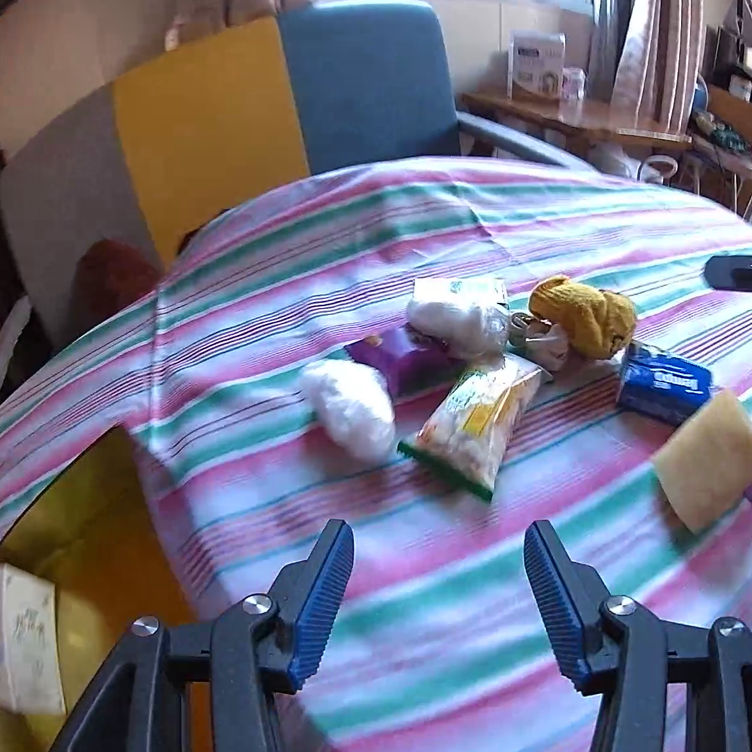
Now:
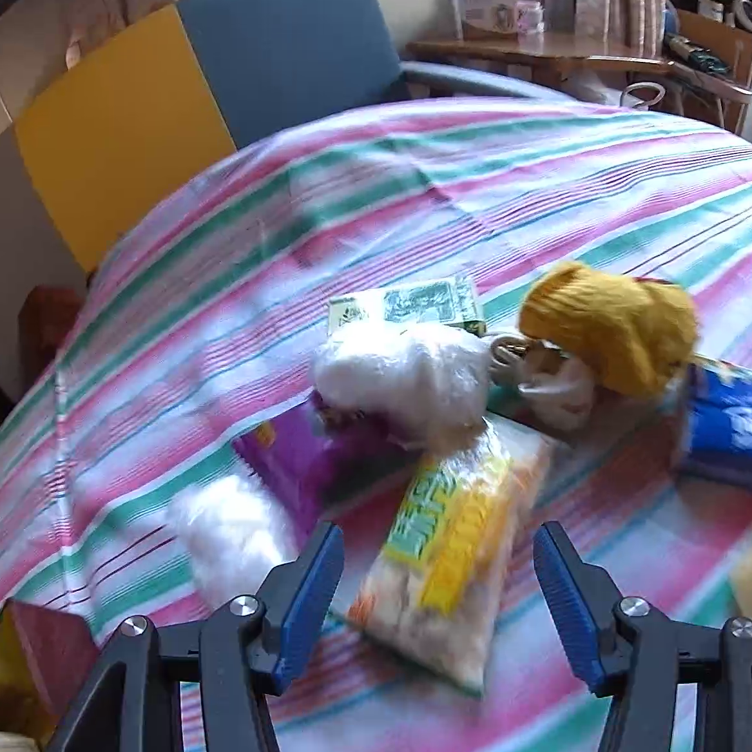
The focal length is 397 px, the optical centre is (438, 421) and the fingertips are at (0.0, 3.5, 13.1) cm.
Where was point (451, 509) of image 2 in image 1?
[483, 388]
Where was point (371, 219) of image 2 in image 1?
[436, 239]
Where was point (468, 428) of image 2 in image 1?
[495, 353]
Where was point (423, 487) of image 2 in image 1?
[468, 377]
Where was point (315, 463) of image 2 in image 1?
[405, 358]
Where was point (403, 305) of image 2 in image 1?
[461, 289]
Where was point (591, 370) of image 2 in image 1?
[566, 333]
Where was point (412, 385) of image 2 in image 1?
[468, 323]
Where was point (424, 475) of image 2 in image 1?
[468, 372]
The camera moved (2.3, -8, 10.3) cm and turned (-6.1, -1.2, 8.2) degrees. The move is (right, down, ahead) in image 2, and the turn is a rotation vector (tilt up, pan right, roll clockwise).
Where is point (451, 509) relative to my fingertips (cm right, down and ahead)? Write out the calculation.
Match in image 1: (483, 388)
Lens distortion: small
Corrected for the turn = (483, 388) rotated by (6.1, 1.2, -8.2) degrees = (484, 338)
Disparity in y = 338 - 509 = -171 px
Pixels from centre = 338 - 421 = -83 px
Depth = (focal length * move down - pixels from centre * move ahead) / disparity = (397 * (-8) - (-83) * 10.3) / (-171) = (-3176 - (-854.9)) / (-171) = -2321.1 / (-171) = 13.6 cm
Right of the camera = (x - centre x) * depth / focal length = (451 - 438) * 13.6 / 397 = 0.4 cm
Down from the camera = (y - centre y) * depth / focal length = (509 - 421) * 13.6 / 397 = 3.0 cm
From the fingertips = (right, down, depth) - fingertips = (0.4, 3.0, 13.6) - (0.0, 3.5, 13.1) = (0.4, -0.5, 0.5) cm
Between the fingers? maybe
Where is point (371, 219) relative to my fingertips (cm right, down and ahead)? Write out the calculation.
Match in image 1: (436, 239)
Lens distortion: too large to triangulate
Estimated depth: about 24.8 cm
Right of the camera: about -4.7 cm
Down from the camera: about -14.1 cm
From the fingertips = (right, down, depth) - fingertips = (-4.7, -14.1, 24.8) - (0.0, 3.5, 13.1) = (-4.7, -17.6, 11.7) cm
Between the fingers? no
